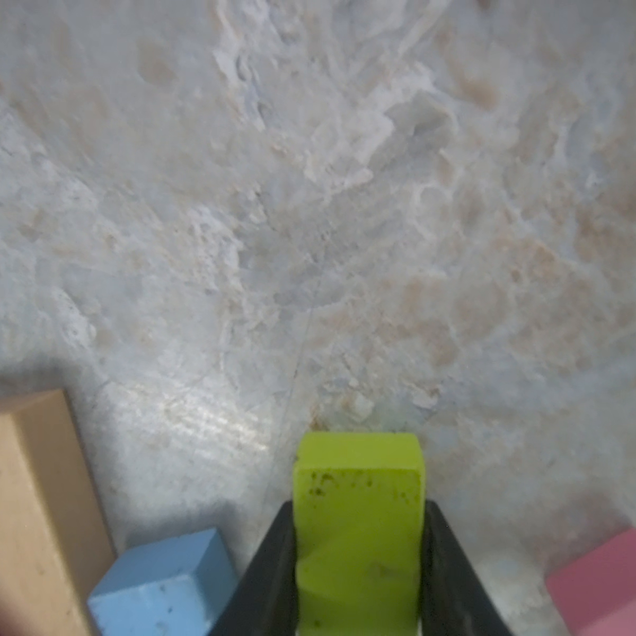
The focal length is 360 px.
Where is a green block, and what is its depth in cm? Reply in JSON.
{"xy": [359, 473], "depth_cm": 7.9}
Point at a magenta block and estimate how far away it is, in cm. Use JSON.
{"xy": [620, 592], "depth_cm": 8.8}
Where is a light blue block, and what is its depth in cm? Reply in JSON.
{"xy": [165, 590], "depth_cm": 9.0}
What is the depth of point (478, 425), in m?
0.096
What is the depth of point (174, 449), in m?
0.097
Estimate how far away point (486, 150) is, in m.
0.083
